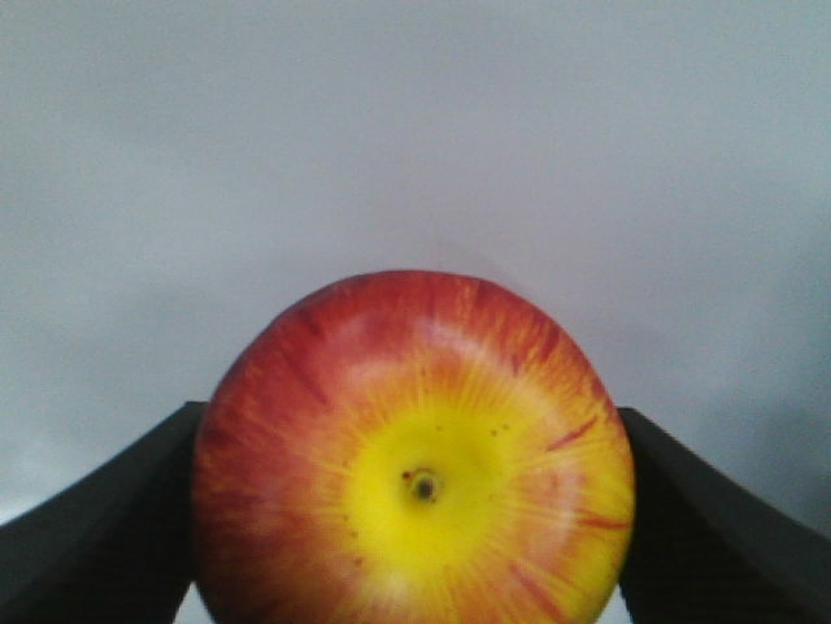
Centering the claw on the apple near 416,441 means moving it 0.001 m to the right and 0.018 m up.
